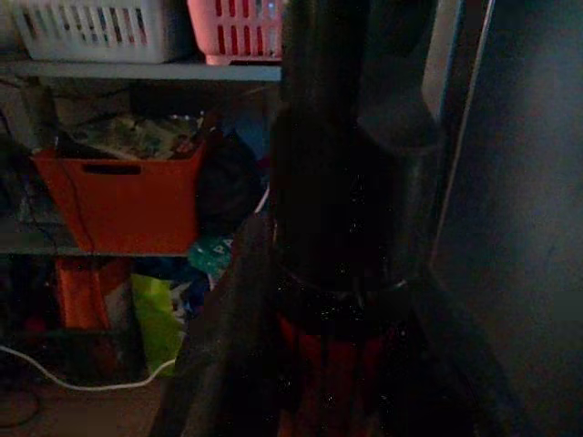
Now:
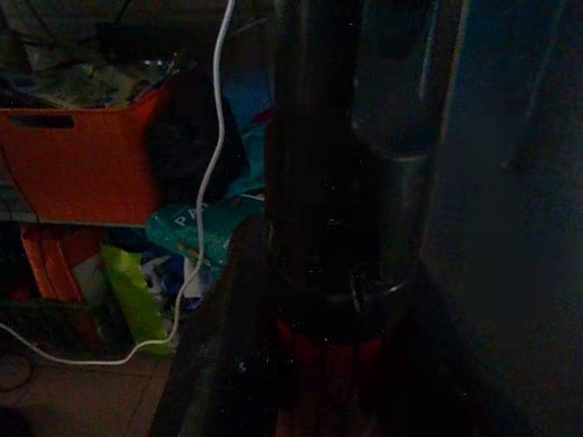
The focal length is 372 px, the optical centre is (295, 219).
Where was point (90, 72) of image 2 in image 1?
[131, 126]
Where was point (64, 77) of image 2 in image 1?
[108, 130]
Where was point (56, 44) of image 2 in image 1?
[81, 97]
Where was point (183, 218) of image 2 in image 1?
[221, 247]
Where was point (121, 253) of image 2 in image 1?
[152, 280]
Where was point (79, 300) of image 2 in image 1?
[106, 326]
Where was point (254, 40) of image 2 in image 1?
[260, 100]
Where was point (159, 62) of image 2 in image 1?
[187, 117]
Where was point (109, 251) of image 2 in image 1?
[139, 279]
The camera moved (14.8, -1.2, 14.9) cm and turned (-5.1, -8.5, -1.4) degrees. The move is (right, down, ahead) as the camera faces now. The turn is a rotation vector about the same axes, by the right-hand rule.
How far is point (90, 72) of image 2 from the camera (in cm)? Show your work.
In image 1: (131, 126)
Lens distortion: small
Corrected for the turn = (131, 126) rotated by (5.1, 8.5, 1.4) degrees = (193, 92)
Parallax in x = 193 - 90 = 103 px
Pixels from centre = 193 - 295 = -102 px
Depth = (focal length * move right - pixels from centre * move ahead) / parallax = (372 * 14.8 - (-102) * 14.9) / 103 = (5505.6 - (-1519.8)) / 103 = 7025.4 / 103 = 68.2 cm
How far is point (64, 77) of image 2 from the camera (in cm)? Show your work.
In image 1: (108, 130)
Lens distortion: small
Corrected for the turn = (108, 130) rotated by (5.1, 8.5, 1.4) degrees = (172, 97)
Parallax in x = 172 - 64 = 108 px
Pixels from centre = 172 - 295 = -123 px
Depth = (focal length * move right - pixels from centre * move ahead) / parallax = (372 * 14.8 - (-123) * 14.9) / 108 = (5505.6 - (-1832.7)) / 108 = 7338.3 / 108 = 67.9 cm
